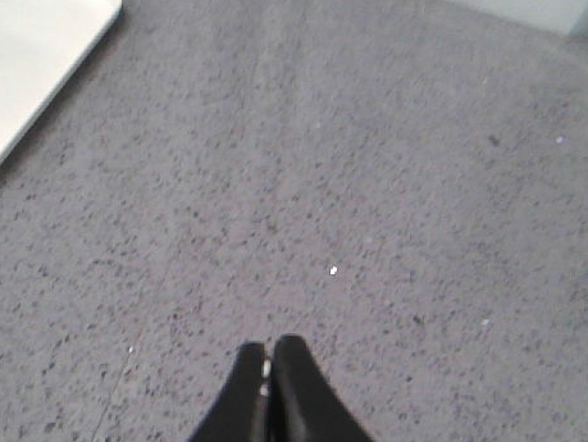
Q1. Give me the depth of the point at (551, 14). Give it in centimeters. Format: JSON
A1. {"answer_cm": 56.8}

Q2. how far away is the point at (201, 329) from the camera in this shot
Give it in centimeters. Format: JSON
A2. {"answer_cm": 27.4}

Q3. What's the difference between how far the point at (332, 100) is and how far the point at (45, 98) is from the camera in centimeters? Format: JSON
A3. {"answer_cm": 8.5}

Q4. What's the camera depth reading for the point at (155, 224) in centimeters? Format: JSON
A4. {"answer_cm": 30.8}

